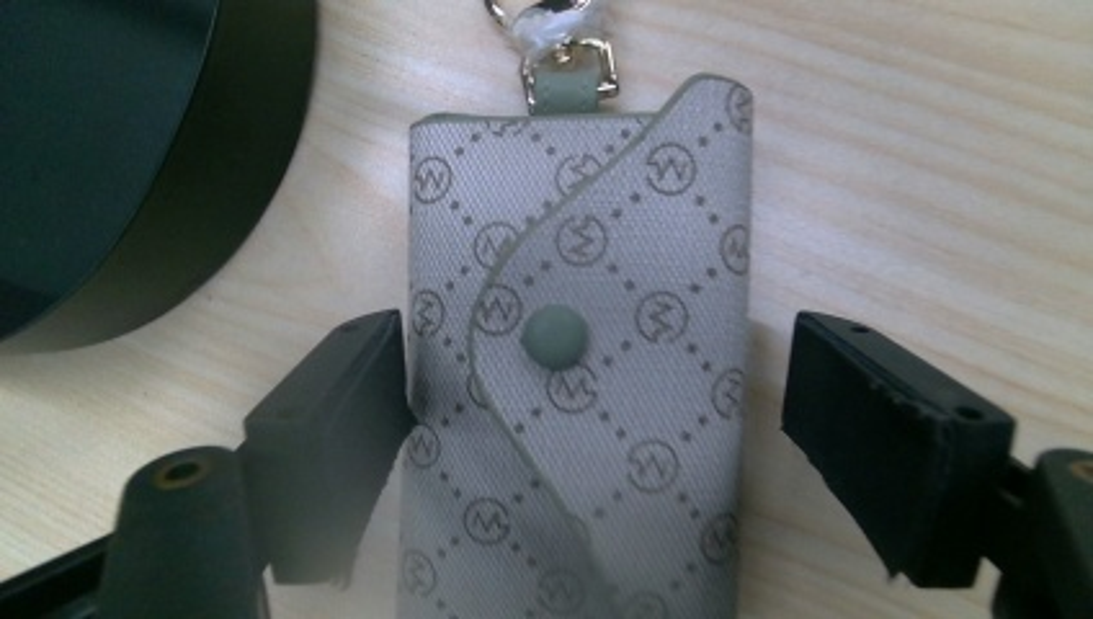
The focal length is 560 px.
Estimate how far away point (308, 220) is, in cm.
12.6
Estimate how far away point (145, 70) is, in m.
0.127
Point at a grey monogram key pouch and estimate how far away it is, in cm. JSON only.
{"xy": [578, 318], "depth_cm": 9.1}
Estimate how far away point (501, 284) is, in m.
0.093
